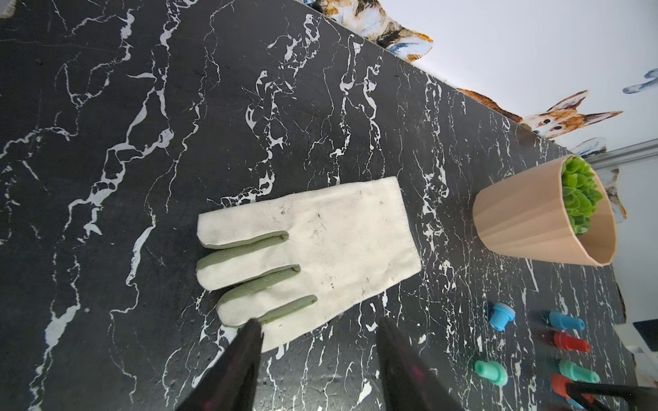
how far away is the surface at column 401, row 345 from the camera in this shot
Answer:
~0.076 m
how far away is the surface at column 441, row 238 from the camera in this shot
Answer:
~0.351 m
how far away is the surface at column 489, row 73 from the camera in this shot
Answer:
~0.445 m
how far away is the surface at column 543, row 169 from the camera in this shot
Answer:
~0.303 m
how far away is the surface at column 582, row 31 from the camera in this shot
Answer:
~0.360 m
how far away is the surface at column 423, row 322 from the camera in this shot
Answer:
~0.307 m
